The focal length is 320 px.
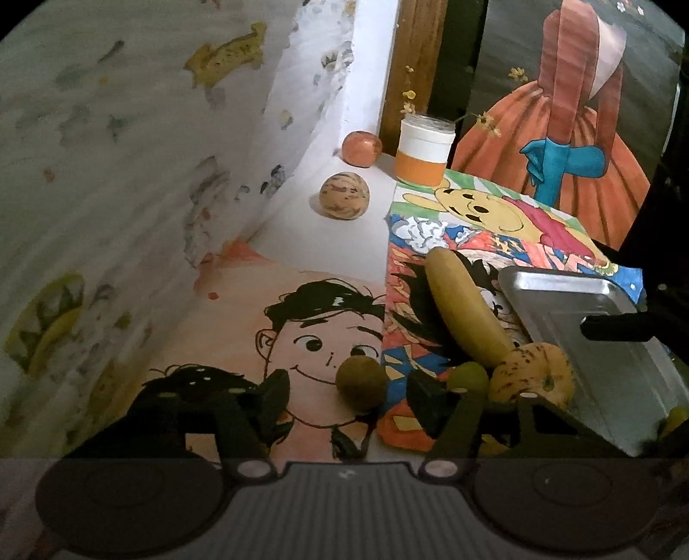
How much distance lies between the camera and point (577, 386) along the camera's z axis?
193mm

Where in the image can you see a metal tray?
[603, 345]

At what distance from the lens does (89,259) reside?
8.1 cm

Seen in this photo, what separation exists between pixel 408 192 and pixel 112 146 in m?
0.407

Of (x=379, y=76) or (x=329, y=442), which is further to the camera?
(x=379, y=76)

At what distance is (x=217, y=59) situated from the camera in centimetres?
10.8

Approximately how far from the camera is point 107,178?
0.080 metres

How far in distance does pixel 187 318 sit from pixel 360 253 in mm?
163

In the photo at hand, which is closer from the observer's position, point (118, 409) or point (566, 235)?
point (118, 409)

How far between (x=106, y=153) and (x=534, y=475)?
146 millimetres

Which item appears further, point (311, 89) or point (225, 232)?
point (311, 89)

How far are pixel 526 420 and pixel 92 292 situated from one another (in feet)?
0.477

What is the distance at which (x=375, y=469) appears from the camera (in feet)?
0.188

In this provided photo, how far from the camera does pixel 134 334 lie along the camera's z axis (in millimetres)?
119

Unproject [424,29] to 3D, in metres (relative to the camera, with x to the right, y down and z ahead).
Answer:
(0.128, -0.439, 0.376)

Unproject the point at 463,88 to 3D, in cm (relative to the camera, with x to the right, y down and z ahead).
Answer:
(27.0, -48.2, 59.1)

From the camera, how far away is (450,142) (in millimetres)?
417

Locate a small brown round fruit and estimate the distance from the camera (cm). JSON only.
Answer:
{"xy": [360, 382], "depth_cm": 15.7}

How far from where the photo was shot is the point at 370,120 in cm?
50.4
